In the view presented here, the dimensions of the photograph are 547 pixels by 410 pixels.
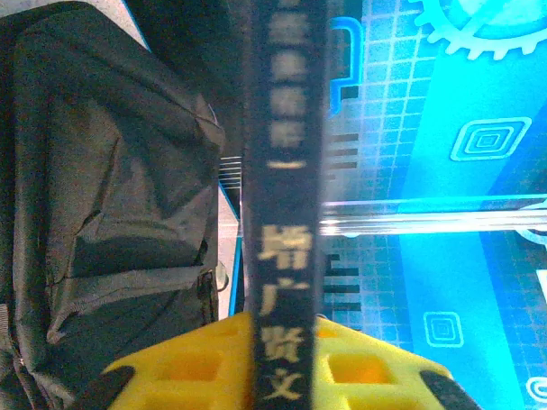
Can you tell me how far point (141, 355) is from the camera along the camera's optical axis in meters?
0.068

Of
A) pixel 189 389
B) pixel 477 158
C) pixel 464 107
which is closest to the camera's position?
pixel 189 389

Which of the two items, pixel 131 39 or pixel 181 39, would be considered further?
pixel 181 39

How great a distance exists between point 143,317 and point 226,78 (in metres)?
0.375

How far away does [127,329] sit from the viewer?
0.348 m

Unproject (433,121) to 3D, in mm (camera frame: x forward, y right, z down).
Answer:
(618, 282, -148)

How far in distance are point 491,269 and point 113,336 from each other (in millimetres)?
823

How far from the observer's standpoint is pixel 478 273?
81.7 cm

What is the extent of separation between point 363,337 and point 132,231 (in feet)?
0.870

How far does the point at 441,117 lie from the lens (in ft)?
2.002

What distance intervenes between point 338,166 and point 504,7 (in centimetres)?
38.1

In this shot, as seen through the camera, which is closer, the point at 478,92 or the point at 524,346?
the point at 478,92

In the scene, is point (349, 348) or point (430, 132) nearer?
point (349, 348)

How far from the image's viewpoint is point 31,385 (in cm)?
23.5

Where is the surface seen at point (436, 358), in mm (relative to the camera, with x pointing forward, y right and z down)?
(743, 348, 327)

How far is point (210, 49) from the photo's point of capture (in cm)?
51.0

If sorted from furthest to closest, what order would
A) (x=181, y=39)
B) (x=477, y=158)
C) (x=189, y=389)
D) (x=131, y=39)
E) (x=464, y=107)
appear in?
(x=477, y=158) → (x=464, y=107) → (x=181, y=39) → (x=131, y=39) → (x=189, y=389)

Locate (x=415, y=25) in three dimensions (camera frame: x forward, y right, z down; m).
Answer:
(0.469, 0.192, -0.242)

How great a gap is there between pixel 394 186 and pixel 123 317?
25.13 inches

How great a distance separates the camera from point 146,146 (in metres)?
0.307

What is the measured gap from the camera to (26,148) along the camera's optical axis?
226 millimetres

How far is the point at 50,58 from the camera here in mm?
236

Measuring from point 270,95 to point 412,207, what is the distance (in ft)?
2.927
